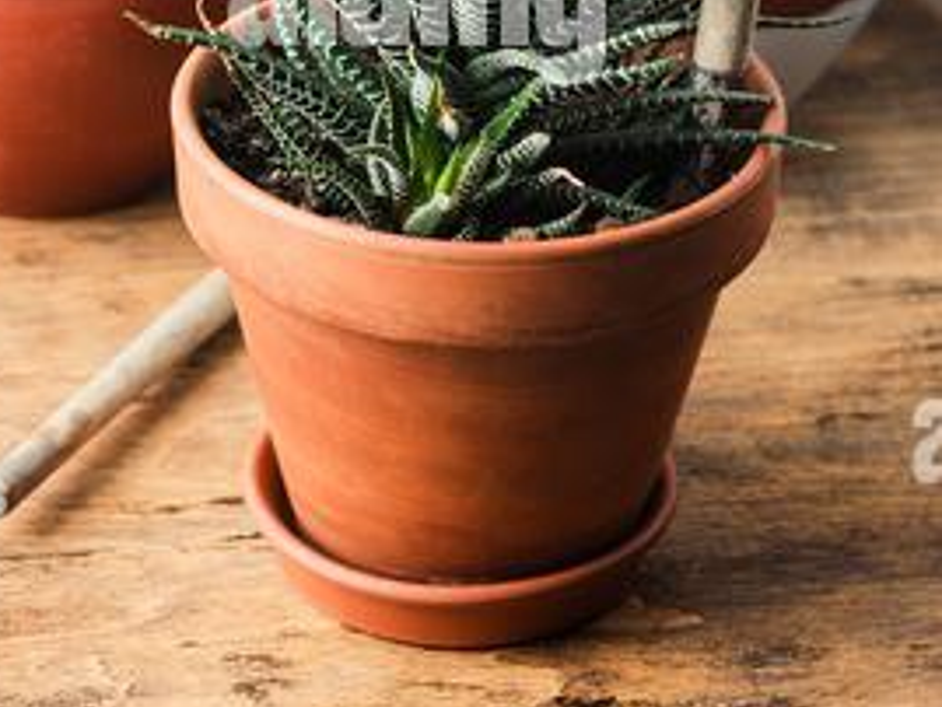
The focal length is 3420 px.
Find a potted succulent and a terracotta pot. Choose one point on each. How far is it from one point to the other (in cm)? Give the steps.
Potted succulent: pixel (474, 190), depth ≈ 63.2 cm
Terracotta pot: pixel (467, 362), depth ≈ 62.3 cm
Offset in the image plane ≈ 3.1 cm
Depth offset = 63.2 - 62.3 = 0.9 cm
Straight-line distance = √(offset in the image plane² + depth offset²) = √(3.1² + 0.9²) = 3.2 cm
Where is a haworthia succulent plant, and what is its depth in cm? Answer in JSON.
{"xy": [467, 54], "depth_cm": 64.0}
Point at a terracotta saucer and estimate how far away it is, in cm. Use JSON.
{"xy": [449, 600], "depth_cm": 65.3}
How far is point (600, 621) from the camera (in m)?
0.67
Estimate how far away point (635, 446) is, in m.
0.65
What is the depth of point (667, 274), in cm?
62.0
